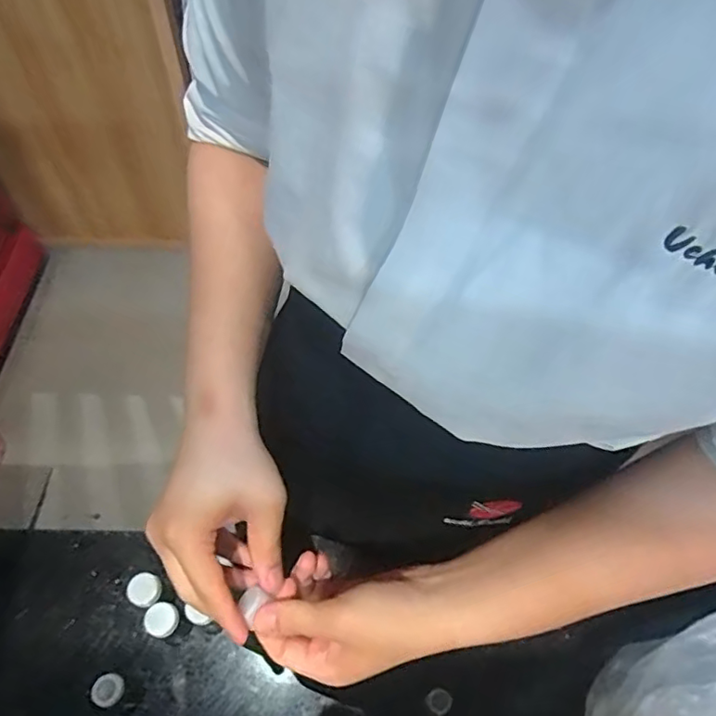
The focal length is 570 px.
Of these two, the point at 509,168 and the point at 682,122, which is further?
the point at 509,168

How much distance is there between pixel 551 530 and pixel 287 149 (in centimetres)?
29.5

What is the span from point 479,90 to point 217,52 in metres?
0.231

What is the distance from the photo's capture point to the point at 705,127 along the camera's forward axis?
0.186 m

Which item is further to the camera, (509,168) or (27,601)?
(27,601)

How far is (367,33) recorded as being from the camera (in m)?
0.237

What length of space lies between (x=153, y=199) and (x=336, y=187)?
1669mm

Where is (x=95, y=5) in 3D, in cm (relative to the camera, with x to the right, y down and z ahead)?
(-61.0, -81.9, 132.4)

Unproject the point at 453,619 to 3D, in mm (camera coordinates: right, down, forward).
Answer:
(61, 167, 365)

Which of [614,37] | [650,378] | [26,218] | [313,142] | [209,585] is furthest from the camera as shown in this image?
[26,218]

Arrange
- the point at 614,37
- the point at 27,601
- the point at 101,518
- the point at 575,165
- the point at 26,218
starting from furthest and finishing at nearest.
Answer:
the point at 26,218 → the point at 101,518 → the point at 27,601 → the point at 575,165 → the point at 614,37

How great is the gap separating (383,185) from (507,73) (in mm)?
81

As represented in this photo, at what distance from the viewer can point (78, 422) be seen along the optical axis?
1583mm

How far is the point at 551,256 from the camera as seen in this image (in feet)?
0.786

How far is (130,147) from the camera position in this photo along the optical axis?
1.599 meters

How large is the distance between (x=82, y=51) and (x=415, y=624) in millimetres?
1539

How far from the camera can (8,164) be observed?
5.311 ft

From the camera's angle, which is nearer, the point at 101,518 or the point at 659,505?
the point at 659,505

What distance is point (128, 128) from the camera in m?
1.533

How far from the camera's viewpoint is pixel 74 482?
1489mm

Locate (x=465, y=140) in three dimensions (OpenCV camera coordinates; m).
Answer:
(0.042, -0.085, 0.222)

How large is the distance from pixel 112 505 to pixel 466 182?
1472 mm

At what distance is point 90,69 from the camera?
1402 millimetres
